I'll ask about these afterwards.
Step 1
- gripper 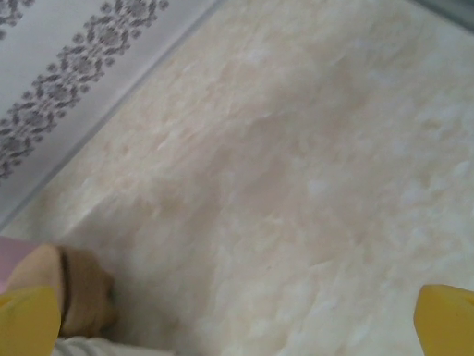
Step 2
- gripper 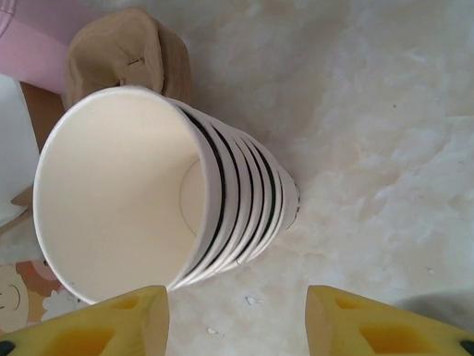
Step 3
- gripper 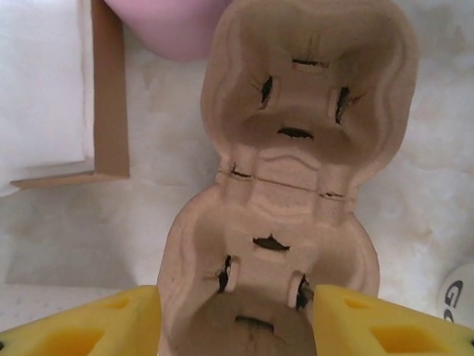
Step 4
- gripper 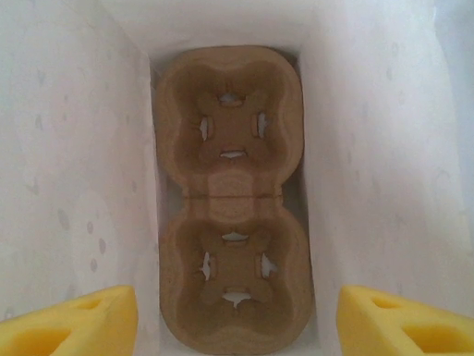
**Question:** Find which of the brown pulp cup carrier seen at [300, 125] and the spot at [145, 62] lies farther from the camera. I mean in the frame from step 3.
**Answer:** Looks like the spot at [145, 62].

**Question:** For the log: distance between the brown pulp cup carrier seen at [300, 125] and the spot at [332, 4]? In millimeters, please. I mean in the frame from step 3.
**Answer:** It's about 74 mm.

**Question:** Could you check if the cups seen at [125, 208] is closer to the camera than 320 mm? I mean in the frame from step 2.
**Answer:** yes

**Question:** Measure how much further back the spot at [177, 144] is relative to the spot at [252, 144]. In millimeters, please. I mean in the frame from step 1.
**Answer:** The spot at [177, 144] is 65 mm farther back.

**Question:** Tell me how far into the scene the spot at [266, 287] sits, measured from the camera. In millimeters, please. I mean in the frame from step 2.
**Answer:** It's 335 mm away.

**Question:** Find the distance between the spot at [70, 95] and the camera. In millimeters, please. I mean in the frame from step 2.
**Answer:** It's 329 mm away.

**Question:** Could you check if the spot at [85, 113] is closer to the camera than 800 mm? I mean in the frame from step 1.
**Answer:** yes

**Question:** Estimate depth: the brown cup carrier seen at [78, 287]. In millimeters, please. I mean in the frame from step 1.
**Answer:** Depth: 361 mm.

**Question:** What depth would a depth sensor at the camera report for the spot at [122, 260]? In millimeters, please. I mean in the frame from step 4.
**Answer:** 195 mm or so.

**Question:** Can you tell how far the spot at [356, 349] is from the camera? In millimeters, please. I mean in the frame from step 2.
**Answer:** It's 63 mm away.

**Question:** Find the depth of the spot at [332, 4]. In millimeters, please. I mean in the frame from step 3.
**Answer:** Looks like 186 mm.

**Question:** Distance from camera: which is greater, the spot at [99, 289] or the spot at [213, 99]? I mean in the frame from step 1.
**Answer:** The spot at [213, 99] is the more distant one.

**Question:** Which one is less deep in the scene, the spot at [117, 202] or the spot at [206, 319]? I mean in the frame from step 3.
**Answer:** Pretty sure it's the spot at [206, 319].

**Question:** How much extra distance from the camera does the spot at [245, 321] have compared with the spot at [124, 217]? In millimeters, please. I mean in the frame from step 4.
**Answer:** That's about 62 mm.

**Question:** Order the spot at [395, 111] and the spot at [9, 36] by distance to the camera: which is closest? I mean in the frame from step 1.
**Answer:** The spot at [395, 111] is closest.

